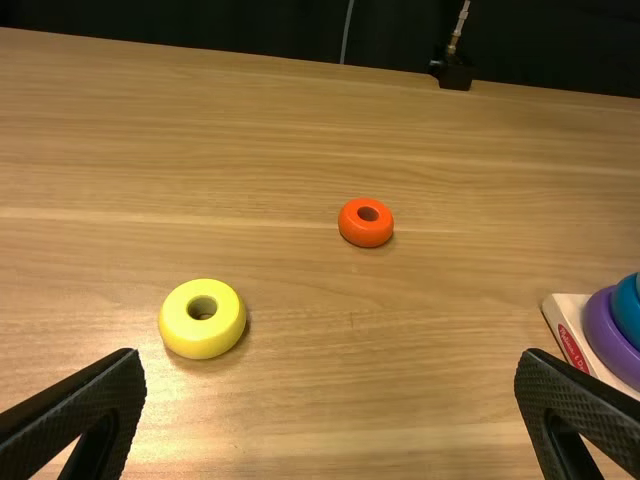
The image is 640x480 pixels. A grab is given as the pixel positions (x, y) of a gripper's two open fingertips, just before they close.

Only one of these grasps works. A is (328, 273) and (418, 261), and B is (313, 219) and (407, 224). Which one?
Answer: B

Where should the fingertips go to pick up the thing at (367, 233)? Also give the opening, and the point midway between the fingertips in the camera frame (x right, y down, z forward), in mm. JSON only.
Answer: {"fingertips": [[325, 218], [403, 240]], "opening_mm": 64, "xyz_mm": [32, -7, 311]}

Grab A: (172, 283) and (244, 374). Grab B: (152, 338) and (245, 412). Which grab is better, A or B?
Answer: A

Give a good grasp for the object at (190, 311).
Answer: [[140, 337], [263, 315]]

